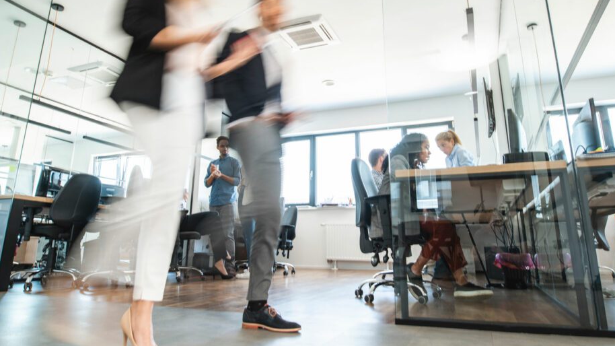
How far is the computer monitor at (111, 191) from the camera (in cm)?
471.7
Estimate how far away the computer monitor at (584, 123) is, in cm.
180.8
